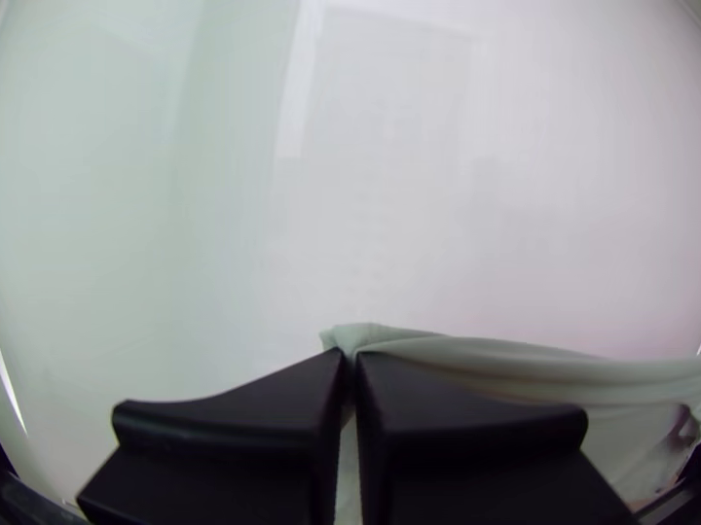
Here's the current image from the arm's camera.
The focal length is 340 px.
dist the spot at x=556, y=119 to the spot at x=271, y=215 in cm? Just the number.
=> 40.1
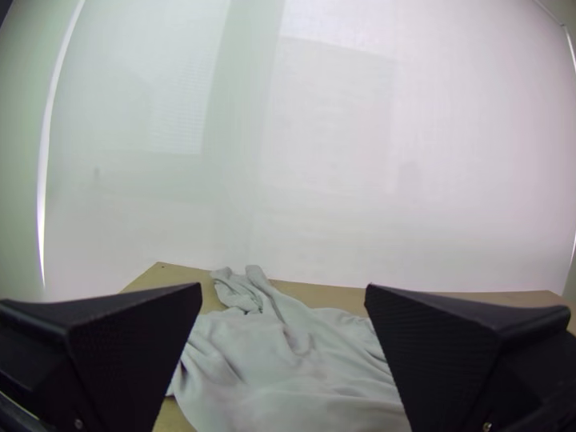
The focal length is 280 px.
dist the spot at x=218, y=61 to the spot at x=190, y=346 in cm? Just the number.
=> 54.7
